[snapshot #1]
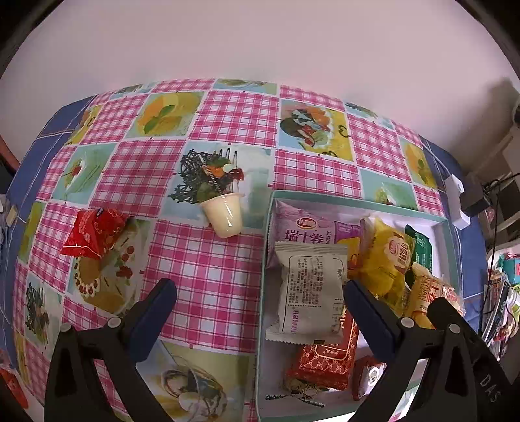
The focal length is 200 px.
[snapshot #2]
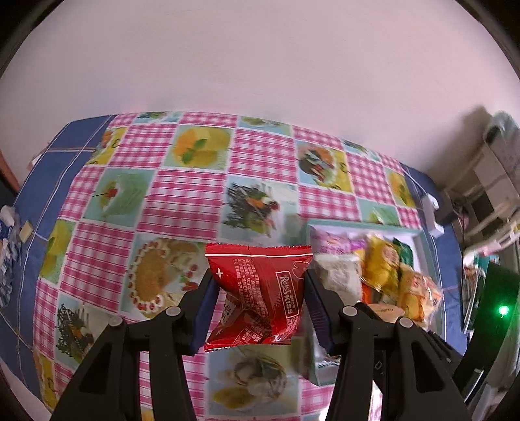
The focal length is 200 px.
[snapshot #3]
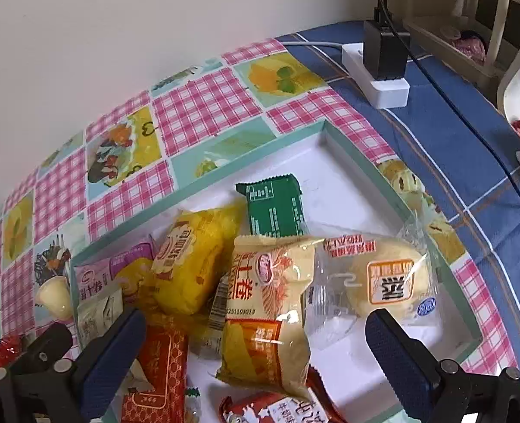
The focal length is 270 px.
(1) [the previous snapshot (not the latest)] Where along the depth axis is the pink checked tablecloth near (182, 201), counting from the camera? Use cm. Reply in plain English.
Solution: Estimated at 28.5 centimetres.
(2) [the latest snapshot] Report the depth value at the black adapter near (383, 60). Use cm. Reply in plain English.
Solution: It's roughly 22.4 centimetres from the lens.
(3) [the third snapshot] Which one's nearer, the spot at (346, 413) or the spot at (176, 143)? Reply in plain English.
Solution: It looks like the spot at (346, 413) is nearer.
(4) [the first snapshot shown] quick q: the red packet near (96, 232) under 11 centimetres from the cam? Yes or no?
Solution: No
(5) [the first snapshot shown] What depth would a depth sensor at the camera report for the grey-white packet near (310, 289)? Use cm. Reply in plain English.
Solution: I'd estimate 14.5 centimetres.
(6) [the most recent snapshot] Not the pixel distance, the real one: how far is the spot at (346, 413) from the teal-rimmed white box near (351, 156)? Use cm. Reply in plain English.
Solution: I get 20.5 centimetres.
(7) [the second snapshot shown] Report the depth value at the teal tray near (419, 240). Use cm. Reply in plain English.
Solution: I'd say 32.2 centimetres.
